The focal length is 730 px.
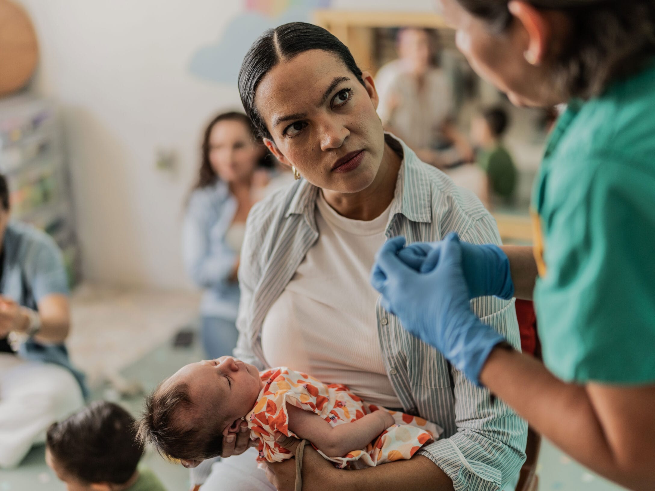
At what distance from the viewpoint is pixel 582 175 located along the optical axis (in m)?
0.75

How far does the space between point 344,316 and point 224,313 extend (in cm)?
139

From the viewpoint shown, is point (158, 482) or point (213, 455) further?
point (158, 482)

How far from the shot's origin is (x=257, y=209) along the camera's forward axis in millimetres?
1673

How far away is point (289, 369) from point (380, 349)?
0.61 feet

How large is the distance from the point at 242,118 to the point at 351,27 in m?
0.75

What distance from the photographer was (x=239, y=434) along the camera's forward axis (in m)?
1.42

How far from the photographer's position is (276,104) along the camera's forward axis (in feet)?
4.55

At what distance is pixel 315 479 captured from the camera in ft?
4.34

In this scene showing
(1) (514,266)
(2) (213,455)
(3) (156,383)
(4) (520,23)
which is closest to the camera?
(4) (520,23)

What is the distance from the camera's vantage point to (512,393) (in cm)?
86

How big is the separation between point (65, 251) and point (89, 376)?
1140 millimetres

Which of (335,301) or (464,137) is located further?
(464,137)

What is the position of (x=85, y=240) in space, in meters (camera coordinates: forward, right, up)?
(4.06, -1.32, 0.03)

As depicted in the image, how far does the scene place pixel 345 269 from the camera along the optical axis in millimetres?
1519

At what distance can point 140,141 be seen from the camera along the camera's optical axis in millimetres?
3727

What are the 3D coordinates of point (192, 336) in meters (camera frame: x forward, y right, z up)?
(3.37, -0.61, -0.41)

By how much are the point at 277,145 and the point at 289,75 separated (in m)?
0.16

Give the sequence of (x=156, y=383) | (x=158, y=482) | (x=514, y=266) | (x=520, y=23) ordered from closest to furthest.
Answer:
(x=520, y=23), (x=514, y=266), (x=158, y=482), (x=156, y=383)

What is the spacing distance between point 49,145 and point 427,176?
2826 millimetres

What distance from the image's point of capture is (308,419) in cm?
136

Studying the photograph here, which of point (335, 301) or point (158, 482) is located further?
point (158, 482)

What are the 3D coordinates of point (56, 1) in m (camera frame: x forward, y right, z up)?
(3.63, -1.33, 1.20)
